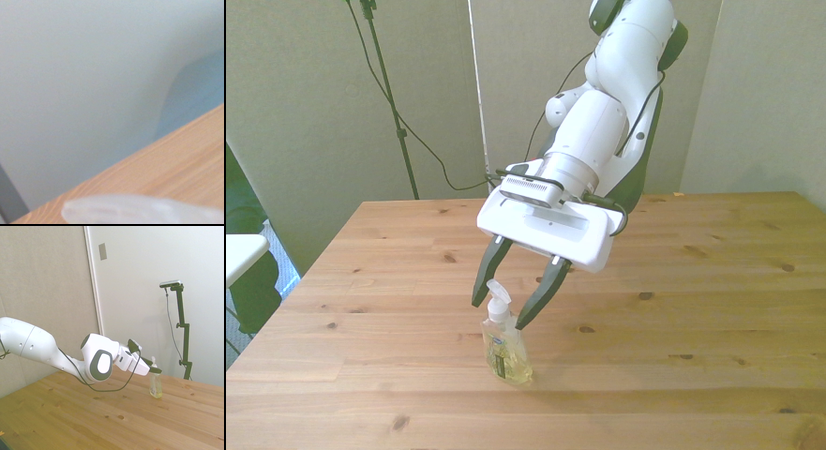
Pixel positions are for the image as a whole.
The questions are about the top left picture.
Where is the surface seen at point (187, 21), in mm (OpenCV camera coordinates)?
(148, -178, 844)

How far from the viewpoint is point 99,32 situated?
727 millimetres

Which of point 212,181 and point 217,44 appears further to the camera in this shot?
point 217,44

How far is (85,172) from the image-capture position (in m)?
0.866

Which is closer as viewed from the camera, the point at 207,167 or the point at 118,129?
the point at 207,167

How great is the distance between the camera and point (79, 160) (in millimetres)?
842

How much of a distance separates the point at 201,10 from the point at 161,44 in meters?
0.107

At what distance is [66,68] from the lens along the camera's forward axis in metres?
0.718

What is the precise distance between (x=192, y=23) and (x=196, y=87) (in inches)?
6.29

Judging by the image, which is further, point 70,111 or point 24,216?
point 70,111

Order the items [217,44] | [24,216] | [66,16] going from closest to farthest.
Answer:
[24,216]
[66,16]
[217,44]

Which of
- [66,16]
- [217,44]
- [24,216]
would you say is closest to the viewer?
[24,216]

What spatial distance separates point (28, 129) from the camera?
28.72 inches

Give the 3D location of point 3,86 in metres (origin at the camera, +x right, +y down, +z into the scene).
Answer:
(-0.174, -0.041, 0.658)

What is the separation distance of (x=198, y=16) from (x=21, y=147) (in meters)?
0.437

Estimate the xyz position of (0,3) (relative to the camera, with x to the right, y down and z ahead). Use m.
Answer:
(-0.161, -0.158, 0.595)

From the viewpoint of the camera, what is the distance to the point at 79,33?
70.3cm

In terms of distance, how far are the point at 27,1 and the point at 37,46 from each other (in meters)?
0.075

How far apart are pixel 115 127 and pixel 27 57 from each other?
0.893 ft

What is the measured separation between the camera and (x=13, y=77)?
66.3 centimetres

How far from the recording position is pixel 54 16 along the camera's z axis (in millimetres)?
659

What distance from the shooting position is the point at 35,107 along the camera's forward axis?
71.6 cm

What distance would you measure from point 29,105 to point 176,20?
333 millimetres
